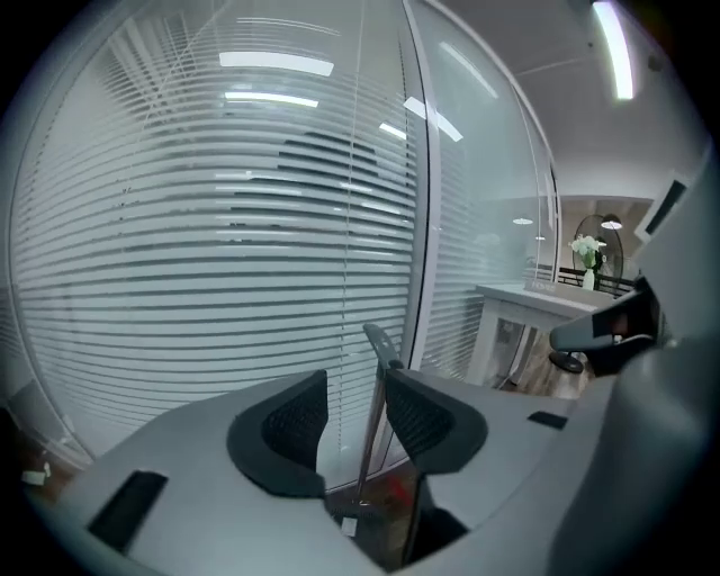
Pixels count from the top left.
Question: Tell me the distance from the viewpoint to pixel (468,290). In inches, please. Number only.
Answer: 17.1

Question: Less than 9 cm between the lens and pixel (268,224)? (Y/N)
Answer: N

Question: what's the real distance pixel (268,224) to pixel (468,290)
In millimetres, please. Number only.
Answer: 498

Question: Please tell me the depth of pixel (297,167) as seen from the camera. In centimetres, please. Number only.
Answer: 20.8

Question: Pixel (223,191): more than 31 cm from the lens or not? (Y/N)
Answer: N

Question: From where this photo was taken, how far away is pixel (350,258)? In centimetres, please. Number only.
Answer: 27.4

